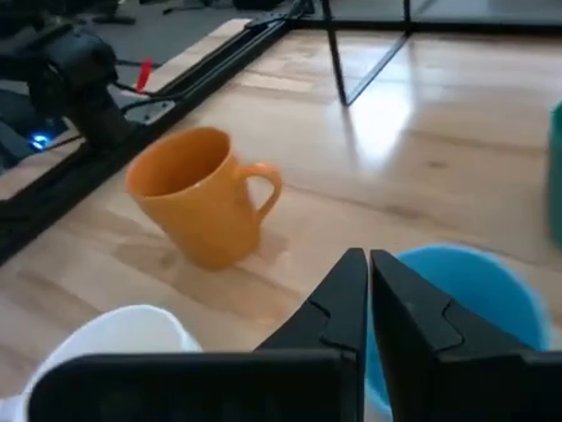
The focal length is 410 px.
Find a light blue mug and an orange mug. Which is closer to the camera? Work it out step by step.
Light blue mug: pixel (478, 299), depth ≈ 21.2 cm
Orange mug: pixel (198, 198), depth ≈ 29.0 cm
Compare the depths: 21.2 < 29.0
Closer: light blue mug
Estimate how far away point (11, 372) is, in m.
0.318
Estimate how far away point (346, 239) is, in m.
0.349
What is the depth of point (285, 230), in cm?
37.1
